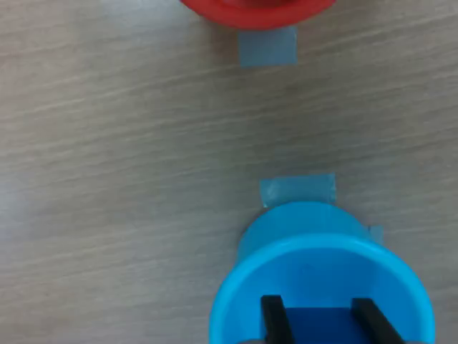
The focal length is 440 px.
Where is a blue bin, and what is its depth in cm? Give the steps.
Location: (305, 239)
Opposite edges: (230, 273), (413, 273)
Apparent span = 413 - 230 = 183 px
Real span ≈ 7.7 cm
Distance = focal length × real span / apparent span = 440 × 7.7 / 183 = 18.5 cm
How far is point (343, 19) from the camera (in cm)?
23.4
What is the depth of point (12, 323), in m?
0.296
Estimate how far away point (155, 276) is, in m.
0.280
